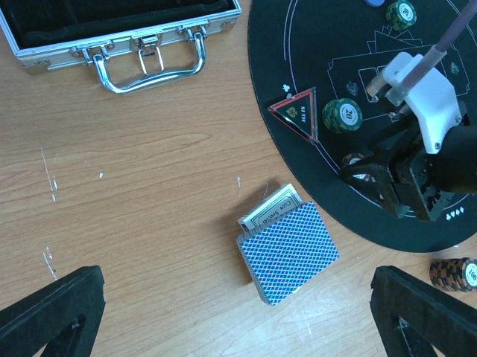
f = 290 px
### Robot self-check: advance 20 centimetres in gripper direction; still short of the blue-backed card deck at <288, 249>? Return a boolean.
false

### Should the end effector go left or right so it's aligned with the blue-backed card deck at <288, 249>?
right

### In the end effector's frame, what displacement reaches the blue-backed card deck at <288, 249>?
right 4.7 centimetres, down 9.8 centimetres, forward 14.3 centimetres

